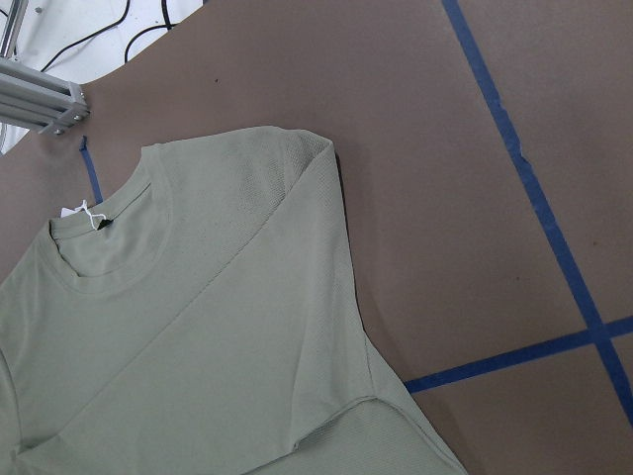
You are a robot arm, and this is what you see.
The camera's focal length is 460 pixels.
Next, the distance between the point at 615,336 and the point at 367,327. Give it in inches.
Around 6.8 inches.
From the camera, how far is the point at 484,229 (inches)?
Around 13.4 inches.
Estimate the camera's range to the point at 367,327. Give it in inches.
Around 14.8 inches.
How far away does the point at 176,149 sit from the point where this was shot (inches)?
Around 18.1 inches.
What's the z-distance of the point at 599,42 from the camera (inches)?
Around 12.3 inches.
What's the depth of the point at 517,178 in this frame (inches)?
Around 13.1 inches.
Work out how far the point at 615,336 is from the camera's viewpoint. Give it in inches.
Around 12.0 inches.
So how far away from us is the point at 546,247 in this picture (inches)?
Around 12.7 inches.
